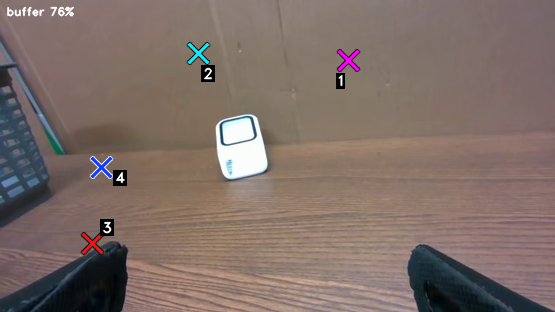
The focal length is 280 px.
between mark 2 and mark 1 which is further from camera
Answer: Mark 2.
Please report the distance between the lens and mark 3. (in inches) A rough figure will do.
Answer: 17 in.
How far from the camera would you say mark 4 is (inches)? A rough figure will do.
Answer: 29 in.
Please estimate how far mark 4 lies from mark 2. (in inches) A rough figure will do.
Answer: 16 in.
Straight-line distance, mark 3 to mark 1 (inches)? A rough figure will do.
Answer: 22 in.
